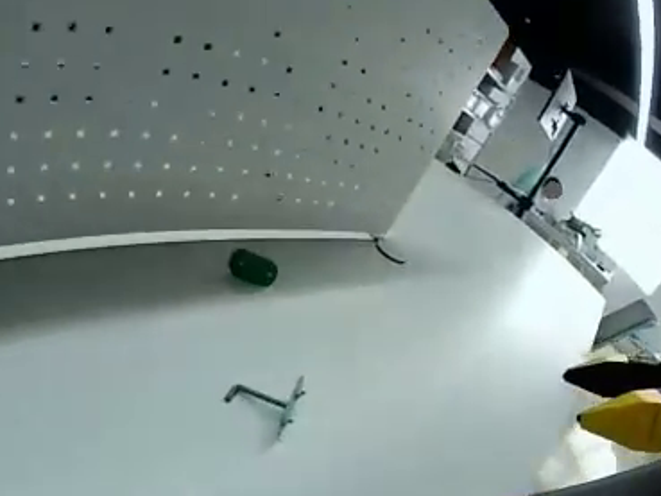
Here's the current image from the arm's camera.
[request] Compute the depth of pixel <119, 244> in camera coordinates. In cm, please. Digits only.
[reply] 29.6
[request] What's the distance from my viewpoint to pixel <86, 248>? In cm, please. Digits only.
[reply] 27.4
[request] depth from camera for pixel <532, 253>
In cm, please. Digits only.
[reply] 116.7
